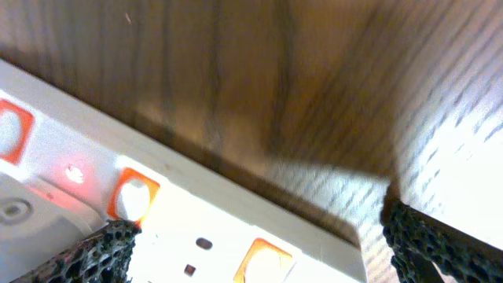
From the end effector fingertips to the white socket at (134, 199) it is 45 millimeters.
